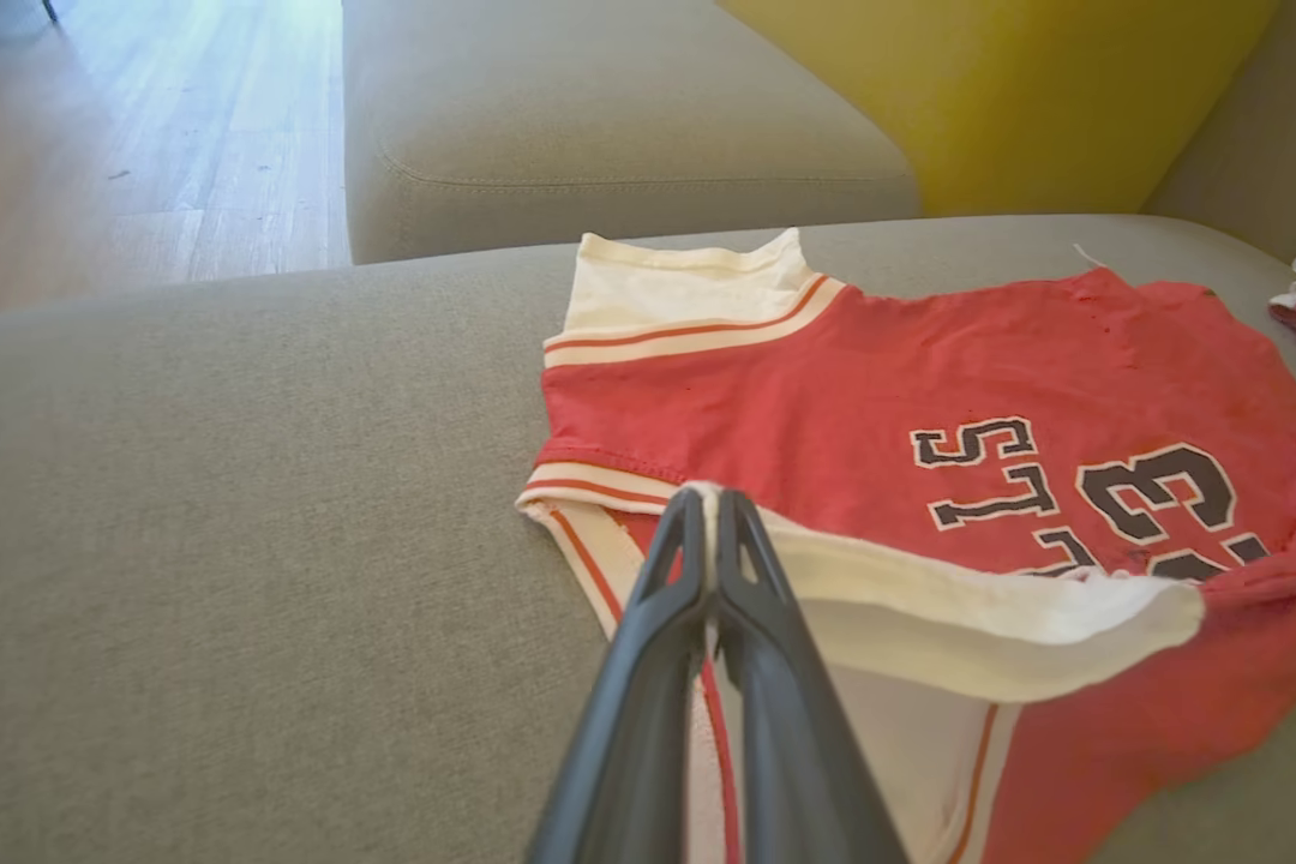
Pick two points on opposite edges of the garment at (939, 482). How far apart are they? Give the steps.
True size ≈ 35.7 cm
Edges: (631, 247), (1265, 731)
Size in the image = √((1265 − 631)² + (731 − 247)²) = 798 px
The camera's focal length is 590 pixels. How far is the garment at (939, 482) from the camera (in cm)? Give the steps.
Depth = focal length × true size ÷ size in the image = 590 × 35.7 ÷ 798 = 26.4 cm
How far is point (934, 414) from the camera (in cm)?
27.1
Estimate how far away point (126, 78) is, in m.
1.202
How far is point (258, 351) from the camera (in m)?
0.252
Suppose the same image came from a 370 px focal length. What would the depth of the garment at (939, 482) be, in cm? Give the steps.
Depth = focal length × true size ÷ size in the image = 370 × 35.7 ÷ 798 = 16.6 cm
